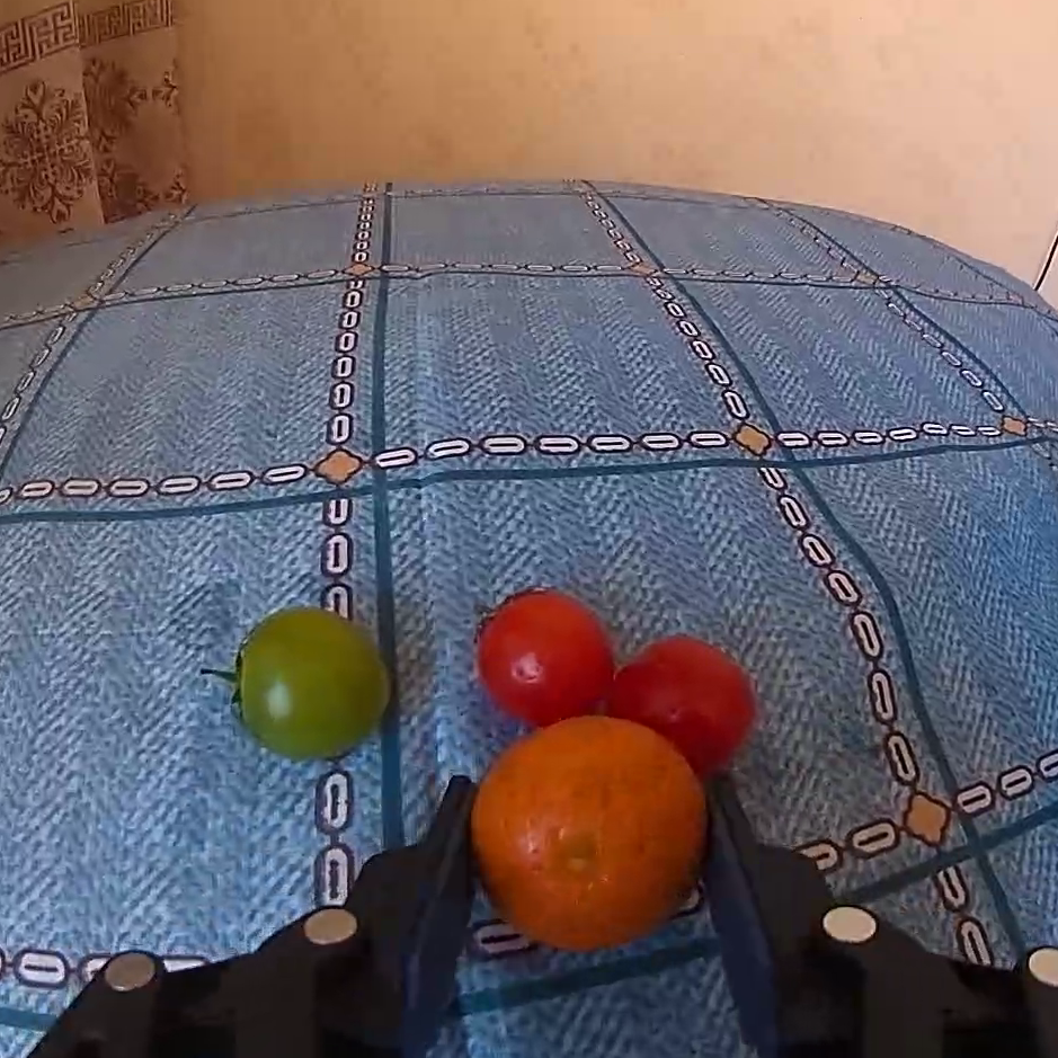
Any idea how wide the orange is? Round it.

4 cm

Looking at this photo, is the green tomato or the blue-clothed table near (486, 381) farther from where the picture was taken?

the blue-clothed table

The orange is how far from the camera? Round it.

10 cm

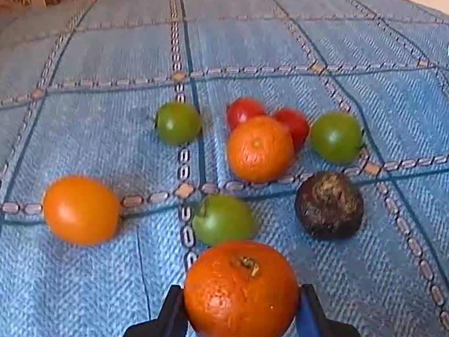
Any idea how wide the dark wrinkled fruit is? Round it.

4 cm

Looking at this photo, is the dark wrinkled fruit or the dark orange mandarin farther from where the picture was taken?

the dark wrinkled fruit

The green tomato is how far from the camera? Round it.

17 cm

